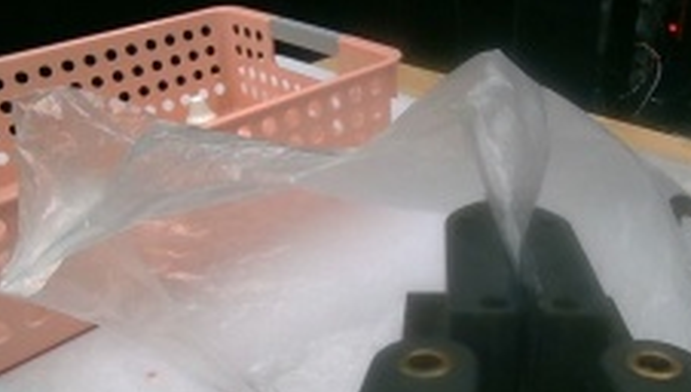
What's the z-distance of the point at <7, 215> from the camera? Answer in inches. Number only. 11.6
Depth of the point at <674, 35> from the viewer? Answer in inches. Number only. 70.3
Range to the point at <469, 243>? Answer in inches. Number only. 3.8
